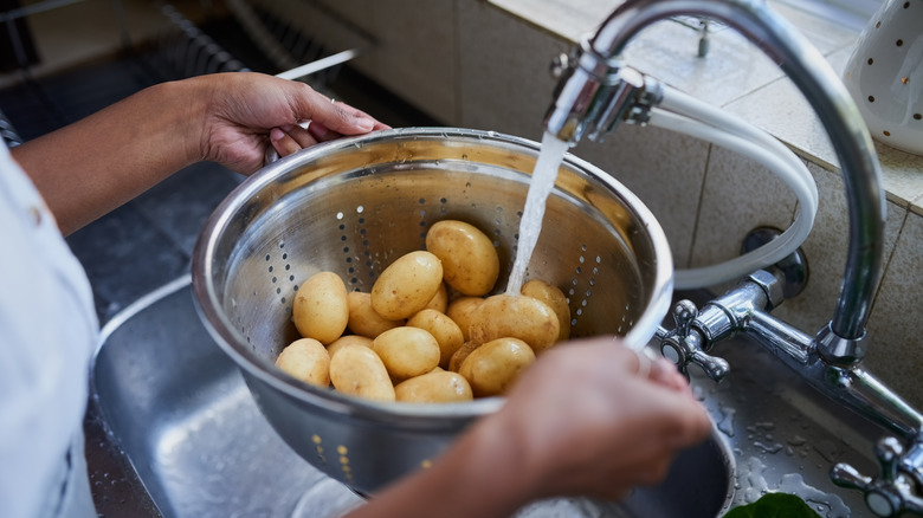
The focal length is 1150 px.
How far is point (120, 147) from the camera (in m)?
0.853
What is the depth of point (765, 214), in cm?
90.9
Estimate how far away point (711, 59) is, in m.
1.012
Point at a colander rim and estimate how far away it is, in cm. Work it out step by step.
Position in the image: (369, 407)
Edges: (195, 300), (671, 258)
Span in the image = √((671 − 195)² + (300 − 258)²) = 478 px
True span ≈ 27.0 cm
Depth = focal length × true span / span in the image = 1150 × 27.0 / 478 = 65.0 cm
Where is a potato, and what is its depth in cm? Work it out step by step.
Position in the image: (515, 321)
Edges: (471, 316), (557, 327)
Span in the image = √((557 − 471)² + (327 − 316)²) = 87 px
True span ≈ 5.7 cm
Depth = focal length × true span / span in the image = 1150 × 5.7 / 87 = 75.3 cm
